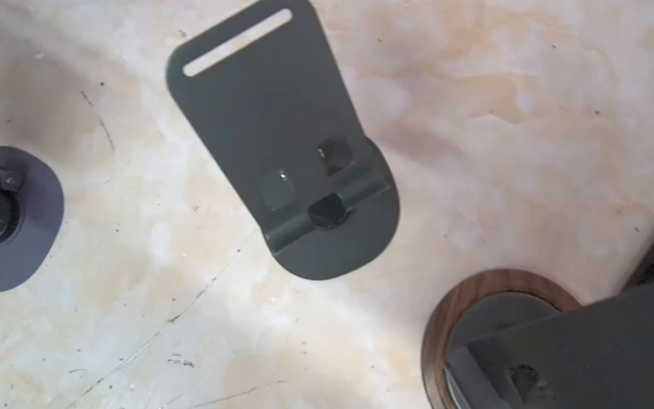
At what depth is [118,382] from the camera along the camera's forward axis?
0.800 ft

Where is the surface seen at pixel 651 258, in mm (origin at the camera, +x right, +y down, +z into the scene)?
(172, 27, 211)

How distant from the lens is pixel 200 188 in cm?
25.8

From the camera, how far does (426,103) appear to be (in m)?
0.248

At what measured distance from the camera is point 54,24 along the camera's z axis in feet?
0.963

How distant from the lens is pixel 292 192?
7.14 inches

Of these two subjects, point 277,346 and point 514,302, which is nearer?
point 514,302

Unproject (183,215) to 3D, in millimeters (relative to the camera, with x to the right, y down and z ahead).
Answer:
(-86, 7, 257)

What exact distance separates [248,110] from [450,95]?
13.8 cm

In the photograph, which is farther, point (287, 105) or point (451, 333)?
point (451, 333)

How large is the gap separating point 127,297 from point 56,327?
0.153 ft

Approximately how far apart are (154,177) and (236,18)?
148 mm

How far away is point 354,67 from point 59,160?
195 mm

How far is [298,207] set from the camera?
184 mm

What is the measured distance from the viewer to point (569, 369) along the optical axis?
0.131 metres

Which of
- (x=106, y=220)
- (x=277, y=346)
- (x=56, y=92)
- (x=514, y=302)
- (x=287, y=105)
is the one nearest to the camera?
(x=287, y=105)

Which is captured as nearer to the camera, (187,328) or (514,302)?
(514,302)

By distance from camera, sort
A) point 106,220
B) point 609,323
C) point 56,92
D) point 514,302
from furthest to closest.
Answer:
point 56,92 → point 106,220 → point 514,302 → point 609,323

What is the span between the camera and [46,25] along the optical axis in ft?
0.967

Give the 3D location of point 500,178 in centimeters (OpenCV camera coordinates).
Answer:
(9.9, -1.4, 23.4)

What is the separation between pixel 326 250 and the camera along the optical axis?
239 millimetres

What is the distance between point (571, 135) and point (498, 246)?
0.242ft

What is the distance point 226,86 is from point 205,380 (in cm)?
16.0
